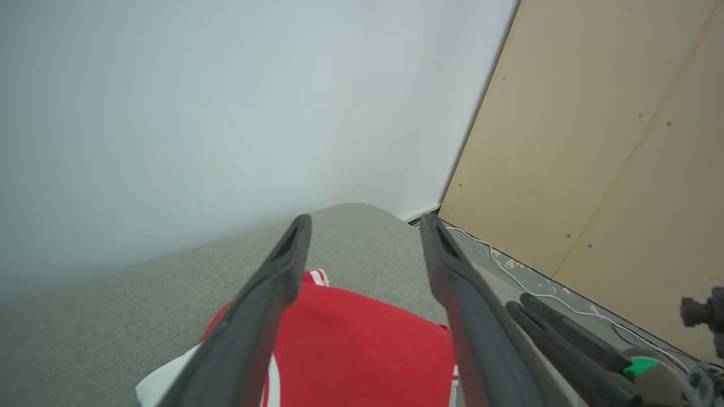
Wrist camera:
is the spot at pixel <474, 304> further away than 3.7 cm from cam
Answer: Yes
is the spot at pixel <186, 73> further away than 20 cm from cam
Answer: Yes
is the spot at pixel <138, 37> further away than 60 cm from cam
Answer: No
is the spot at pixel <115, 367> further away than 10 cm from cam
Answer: Yes
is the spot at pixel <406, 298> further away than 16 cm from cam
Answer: Yes
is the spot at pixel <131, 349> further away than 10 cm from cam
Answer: Yes
